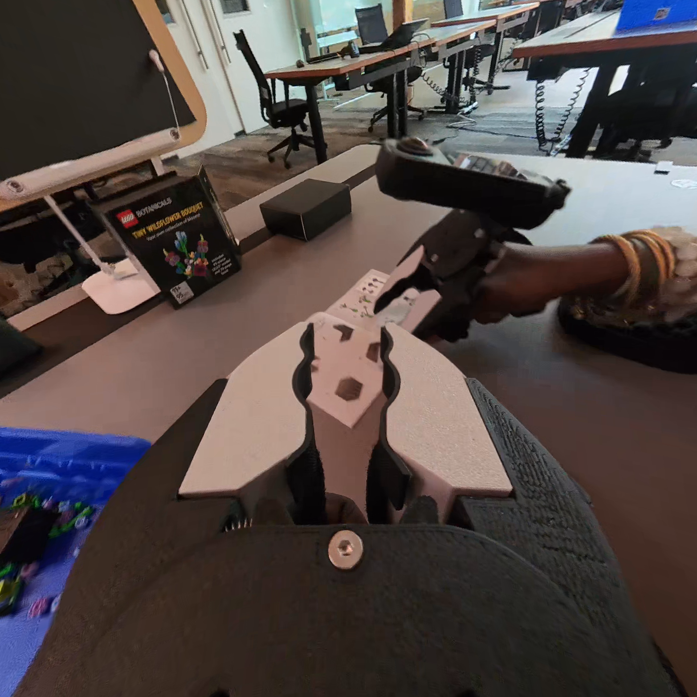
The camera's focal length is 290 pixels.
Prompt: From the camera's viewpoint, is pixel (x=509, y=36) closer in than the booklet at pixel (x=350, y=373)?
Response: no

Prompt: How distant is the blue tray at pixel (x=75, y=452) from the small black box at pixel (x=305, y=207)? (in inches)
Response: I get 16 in.

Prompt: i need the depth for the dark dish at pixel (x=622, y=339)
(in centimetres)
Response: Estimated at 25 cm.

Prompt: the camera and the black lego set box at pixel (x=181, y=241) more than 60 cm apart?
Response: no

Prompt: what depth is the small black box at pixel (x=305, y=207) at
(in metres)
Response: Depth: 0.46 m.

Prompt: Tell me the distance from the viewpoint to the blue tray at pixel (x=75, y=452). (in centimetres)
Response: Roughly 16 cm from the viewpoint.

